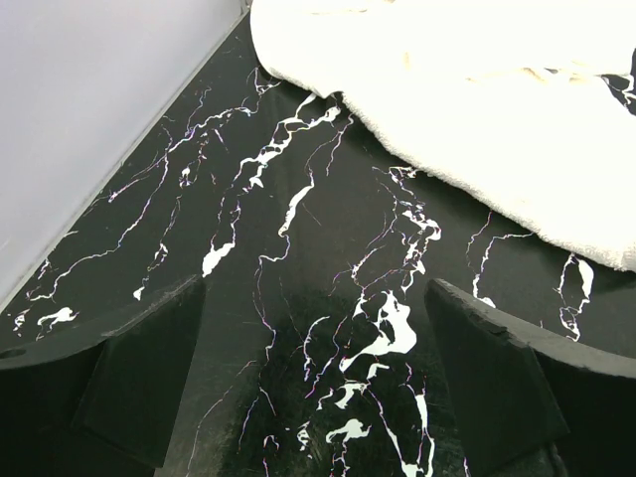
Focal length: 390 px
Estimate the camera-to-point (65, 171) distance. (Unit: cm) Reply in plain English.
I'd say 29.6 cm.
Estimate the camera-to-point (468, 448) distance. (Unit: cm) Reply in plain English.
I'd say 10.9 cm.
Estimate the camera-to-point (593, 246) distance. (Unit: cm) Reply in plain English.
I'd say 24.2 cm.
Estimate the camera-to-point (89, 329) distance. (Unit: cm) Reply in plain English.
I'd say 9.3 cm.
